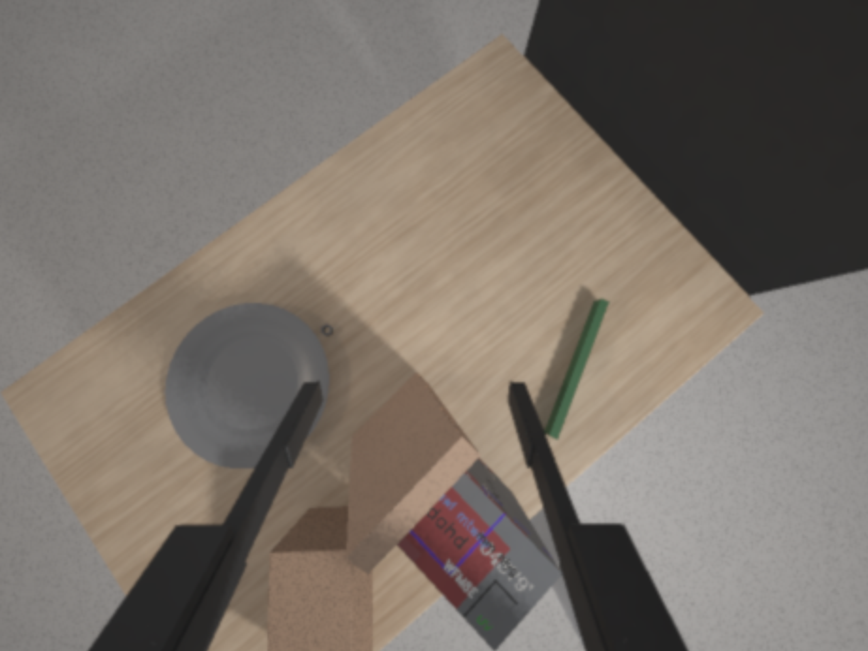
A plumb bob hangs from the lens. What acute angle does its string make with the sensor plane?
83°
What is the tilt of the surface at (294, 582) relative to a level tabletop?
0°
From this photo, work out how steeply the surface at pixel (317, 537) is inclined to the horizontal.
90°
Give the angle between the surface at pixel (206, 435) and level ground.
13°
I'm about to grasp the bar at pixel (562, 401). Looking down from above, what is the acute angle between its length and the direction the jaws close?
66°
